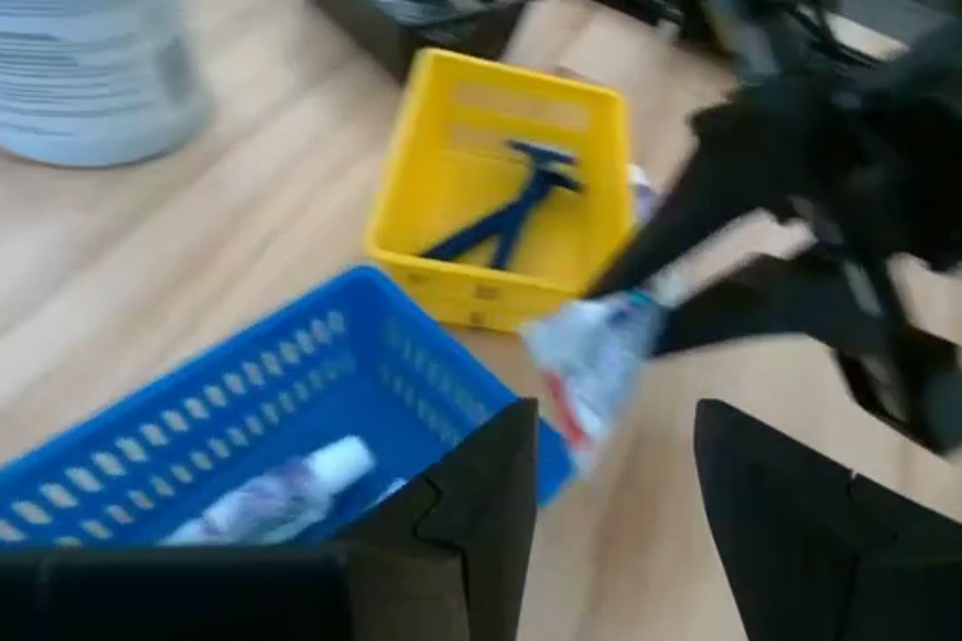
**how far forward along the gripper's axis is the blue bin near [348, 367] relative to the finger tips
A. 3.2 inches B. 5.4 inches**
B

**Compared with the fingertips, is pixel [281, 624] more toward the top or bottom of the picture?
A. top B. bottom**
B

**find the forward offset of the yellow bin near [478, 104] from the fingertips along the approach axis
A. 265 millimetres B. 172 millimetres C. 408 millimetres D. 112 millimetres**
A

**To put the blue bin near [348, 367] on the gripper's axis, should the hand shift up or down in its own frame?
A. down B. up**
A

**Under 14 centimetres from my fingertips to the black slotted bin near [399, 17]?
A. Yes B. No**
B

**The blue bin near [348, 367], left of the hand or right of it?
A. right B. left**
B

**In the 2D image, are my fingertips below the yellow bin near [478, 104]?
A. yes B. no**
A

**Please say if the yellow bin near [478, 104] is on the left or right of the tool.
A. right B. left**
B

